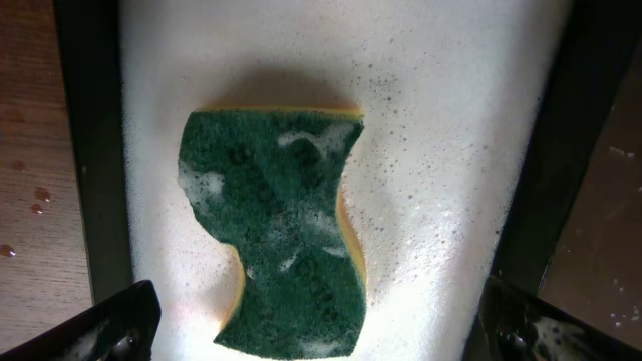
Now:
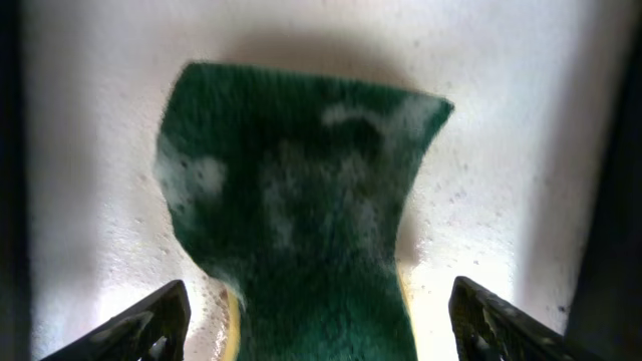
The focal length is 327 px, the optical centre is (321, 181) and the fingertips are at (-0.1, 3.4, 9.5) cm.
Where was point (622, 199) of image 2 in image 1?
[541, 157]
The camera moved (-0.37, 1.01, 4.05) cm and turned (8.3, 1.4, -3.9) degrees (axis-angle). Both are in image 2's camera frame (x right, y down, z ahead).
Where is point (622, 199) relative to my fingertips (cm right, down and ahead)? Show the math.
Match in image 1: (541, 157)
Lens distortion: small
Without the rotation = (541, 157) rotated by (-8.3, -1.4, 3.9) degrees = (530, 219)
Disparity in x = 530 - 622 = -92 px
Pixels from centre = 530 - 321 = 209 px
Depth = (focal length · move right - pixels from centre · move ahead) / disparity = (327 · (-0.37) - 209 · 4.05) / (-92) = (-120.99 - 846.45) / (-92) = -967.44 / (-92) = 10.5 cm
Right of the camera = (x - centre x) · depth / focal length = (622 - 321) · 10.5 / 327 = 9.7 cm
Down from the camera = (y - centre y) · depth / focal length = (199 - 181) · 10.5 / 327 = 0.6 cm
Offset = (right, down, depth) - fingertips = (9.7, 0.6, 10.5) - (-0.1, 3.4, 9.5) = (9.8, -2.8, 1.0) cm
Between the fingers? no
